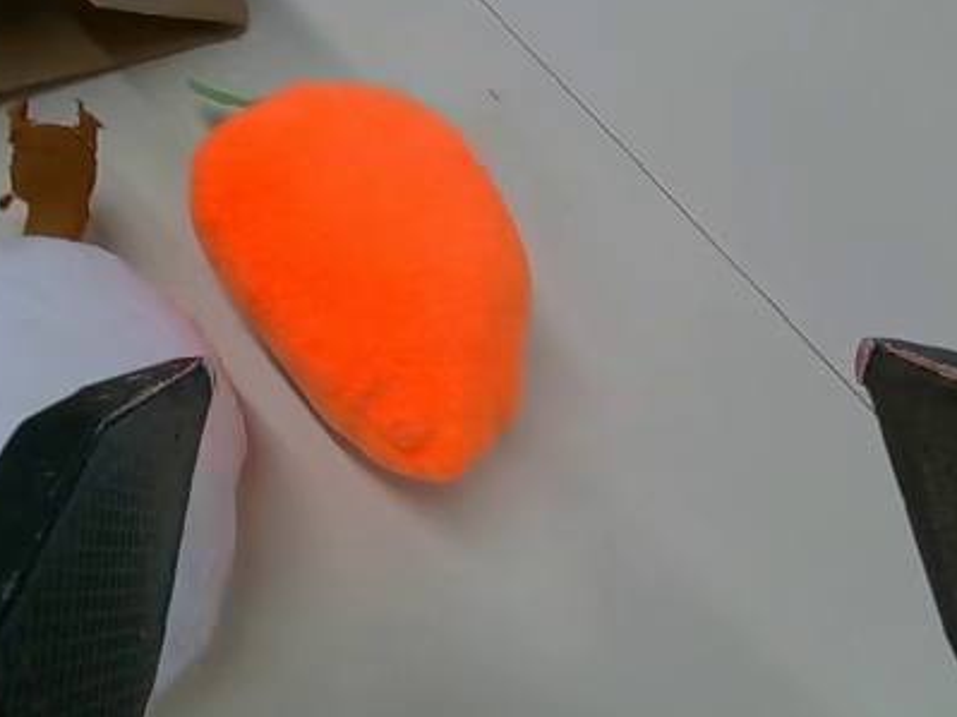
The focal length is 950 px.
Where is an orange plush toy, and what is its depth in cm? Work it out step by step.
Position in the image: (348, 219)
Edge pixels: (267, 101), (498, 434)
Span in pixels = sqrt((498 - 267)**2 + (434 - 101)**2) = 405 px
Real span ~ 8.8 cm
Distance = focal length * real span / span in pixels = 950 * 8.8 / 405 = 20.6 cm
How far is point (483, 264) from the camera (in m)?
0.199
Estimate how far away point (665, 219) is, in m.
0.278
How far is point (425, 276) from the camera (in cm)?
19.3
